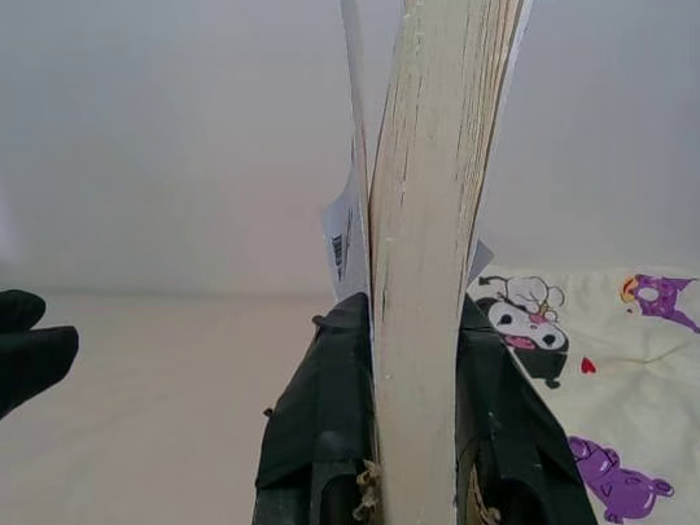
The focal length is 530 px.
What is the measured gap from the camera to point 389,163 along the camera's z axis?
0.292ft

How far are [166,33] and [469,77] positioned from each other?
35.47 inches

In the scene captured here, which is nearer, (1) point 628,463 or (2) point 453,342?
(2) point 453,342

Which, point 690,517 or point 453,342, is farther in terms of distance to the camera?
point 690,517

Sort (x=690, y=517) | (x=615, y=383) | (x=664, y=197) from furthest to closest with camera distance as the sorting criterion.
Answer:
(x=664, y=197) > (x=615, y=383) > (x=690, y=517)

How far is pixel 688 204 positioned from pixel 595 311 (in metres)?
0.24

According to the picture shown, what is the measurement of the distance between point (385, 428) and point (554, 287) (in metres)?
0.84

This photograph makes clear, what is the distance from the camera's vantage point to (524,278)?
2.843 ft

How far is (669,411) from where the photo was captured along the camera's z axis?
0.61 m

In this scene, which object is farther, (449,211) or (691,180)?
(691,180)

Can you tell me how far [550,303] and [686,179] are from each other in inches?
11.57

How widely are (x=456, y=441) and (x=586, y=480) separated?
53.4cm

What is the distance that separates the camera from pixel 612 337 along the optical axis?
0.75 m

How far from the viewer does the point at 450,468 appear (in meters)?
0.07

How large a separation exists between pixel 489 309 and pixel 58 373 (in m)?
0.70

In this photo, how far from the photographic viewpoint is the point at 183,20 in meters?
0.84

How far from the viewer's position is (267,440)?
2.56 inches

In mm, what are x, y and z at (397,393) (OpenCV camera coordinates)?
(6, 18, 74)

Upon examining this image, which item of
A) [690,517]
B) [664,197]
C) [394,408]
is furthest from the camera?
[664,197]

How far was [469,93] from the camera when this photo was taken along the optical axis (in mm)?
86

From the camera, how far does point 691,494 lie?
508 millimetres

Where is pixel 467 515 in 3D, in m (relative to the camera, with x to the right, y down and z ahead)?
(0.014, 0.031, 0.065)

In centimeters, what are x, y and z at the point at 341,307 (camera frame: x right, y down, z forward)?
(-0.2, 0.8, 9.3)
